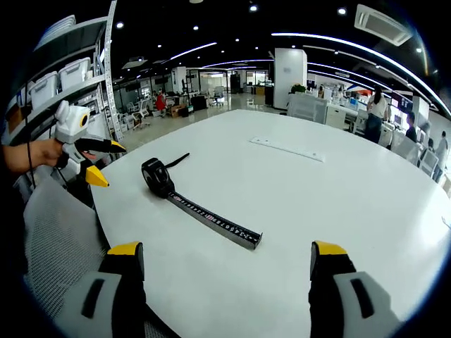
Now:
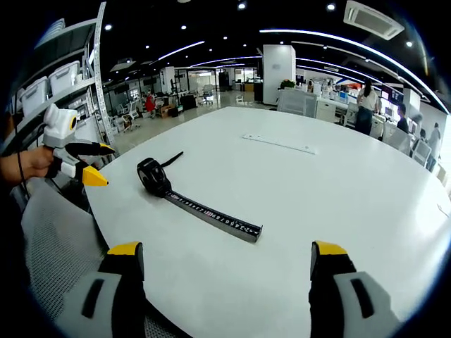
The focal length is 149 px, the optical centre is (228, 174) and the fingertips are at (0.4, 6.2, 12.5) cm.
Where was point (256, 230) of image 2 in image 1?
[256, 238]
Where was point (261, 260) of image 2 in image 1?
[260, 266]
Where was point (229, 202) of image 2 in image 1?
[231, 205]
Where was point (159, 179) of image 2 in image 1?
[162, 180]
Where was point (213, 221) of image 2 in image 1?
[213, 225]
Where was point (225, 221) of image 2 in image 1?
[225, 226]
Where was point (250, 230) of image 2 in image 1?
[249, 237]
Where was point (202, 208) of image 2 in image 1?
[203, 211]
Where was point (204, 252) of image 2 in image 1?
[202, 256]
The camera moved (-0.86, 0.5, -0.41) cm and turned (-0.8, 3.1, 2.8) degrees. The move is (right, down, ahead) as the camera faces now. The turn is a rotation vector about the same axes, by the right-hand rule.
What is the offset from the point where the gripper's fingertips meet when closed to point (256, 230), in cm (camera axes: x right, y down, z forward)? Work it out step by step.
Match in image 1: (256, 238)
Lens distortion: small
With the camera's turn undone = (256, 238) rotated by (0.8, -3.1, -2.8) degrees = (251, 234)
Disparity in x = 251 − 256 = -5 px, too small to triangulate
Depth by eye ≈ 23.6 cm
Right of the camera ≈ 4.8 cm
Down from the camera ≈ 9.6 cm
From the fingertips = (right, down, depth) − fingertips = (4.8, 9.6, 23.6) − (0.4, 6.2, 12.5) = (4.4, 3.4, 11.1) cm
Between the fingers? no
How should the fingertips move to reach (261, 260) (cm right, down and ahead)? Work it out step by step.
Match in image 1: (260, 266)
Lens distortion: too large to triangulate
Depth by eye ≈ 20.4 cm
Right of the camera ≈ 5.2 cm
Down from the camera ≈ 13.8 cm
From the fingertips = (right, down, depth) − fingertips = (5.2, 13.8, 20.4) − (0.4, 6.2, 12.5) = (4.8, 7.6, 7.9) cm
Between the fingers? no
